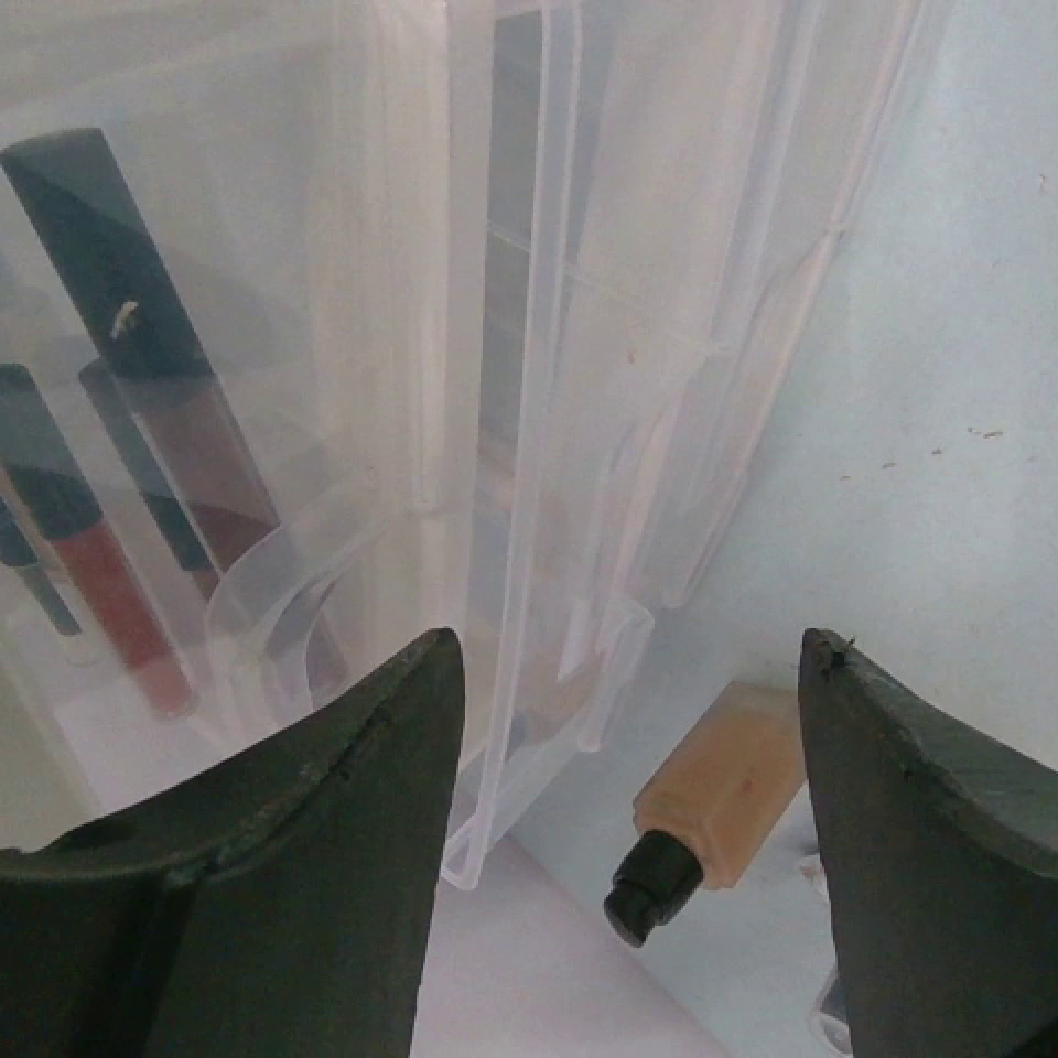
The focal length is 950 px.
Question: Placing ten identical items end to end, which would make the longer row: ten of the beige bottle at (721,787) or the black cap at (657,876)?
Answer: the beige bottle

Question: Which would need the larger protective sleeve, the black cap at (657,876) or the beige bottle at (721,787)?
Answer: the beige bottle

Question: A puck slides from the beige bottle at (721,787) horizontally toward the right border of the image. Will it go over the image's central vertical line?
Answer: no

